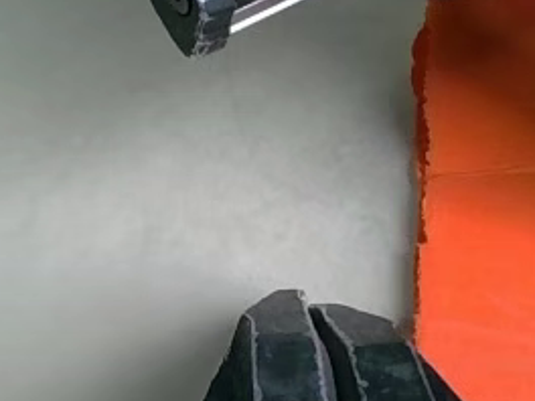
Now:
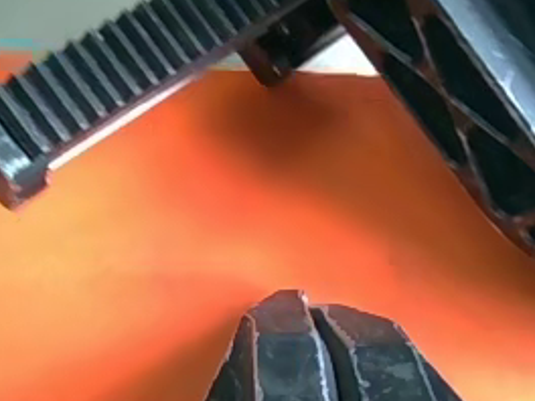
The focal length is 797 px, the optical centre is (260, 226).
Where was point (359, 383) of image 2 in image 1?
on the gripper
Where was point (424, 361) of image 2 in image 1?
on the gripper
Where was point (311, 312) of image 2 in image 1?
on the gripper
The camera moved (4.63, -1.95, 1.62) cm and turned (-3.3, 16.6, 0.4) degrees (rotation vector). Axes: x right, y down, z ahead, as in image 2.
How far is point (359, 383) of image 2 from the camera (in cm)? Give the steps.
In image 1: it moves with the camera, so can't triangulate
Depth ~ 7.3 cm
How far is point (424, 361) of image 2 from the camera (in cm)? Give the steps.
In image 1: it moves with the camera, so can't triangulate
Depth ~ 8.0 cm
